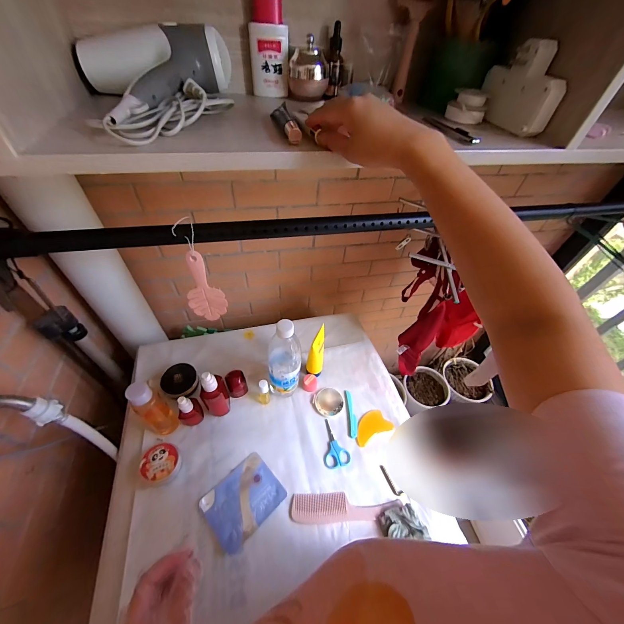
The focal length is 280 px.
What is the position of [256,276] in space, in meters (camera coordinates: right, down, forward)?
(-0.178, -0.113, 0.883)

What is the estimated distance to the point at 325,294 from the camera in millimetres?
1007

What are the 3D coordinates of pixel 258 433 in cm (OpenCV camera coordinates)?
(-11.4, 26.1, 58.9)

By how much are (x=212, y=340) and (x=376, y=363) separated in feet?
1.440

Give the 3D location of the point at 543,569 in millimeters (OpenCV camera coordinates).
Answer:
(135, 150, 160)

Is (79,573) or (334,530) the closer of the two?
(334,530)

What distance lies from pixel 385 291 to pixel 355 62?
0.718 meters

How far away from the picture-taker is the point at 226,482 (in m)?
0.522

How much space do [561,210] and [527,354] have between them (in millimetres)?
601

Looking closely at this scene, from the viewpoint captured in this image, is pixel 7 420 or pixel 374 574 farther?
pixel 7 420

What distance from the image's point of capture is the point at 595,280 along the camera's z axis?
1047 millimetres

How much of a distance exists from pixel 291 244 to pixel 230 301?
295 mm

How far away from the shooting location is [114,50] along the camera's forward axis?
0.417 metres

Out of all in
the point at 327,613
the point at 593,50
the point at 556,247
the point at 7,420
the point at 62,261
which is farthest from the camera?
the point at 556,247

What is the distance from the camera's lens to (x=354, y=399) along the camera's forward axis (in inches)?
25.90

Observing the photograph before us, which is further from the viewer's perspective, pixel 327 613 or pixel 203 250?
pixel 203 250

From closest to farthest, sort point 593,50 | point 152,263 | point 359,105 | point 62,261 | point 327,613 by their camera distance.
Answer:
point 327,613, point 359,105, point 593,50, point 62,261, point 152,263

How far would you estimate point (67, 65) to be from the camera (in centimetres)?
39.5

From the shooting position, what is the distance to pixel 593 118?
37.2 cm

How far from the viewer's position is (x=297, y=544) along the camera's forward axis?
0.472 m

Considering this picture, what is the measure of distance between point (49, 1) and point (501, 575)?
2.527ft

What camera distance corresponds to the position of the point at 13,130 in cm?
27.9

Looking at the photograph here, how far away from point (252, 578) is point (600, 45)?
908mm
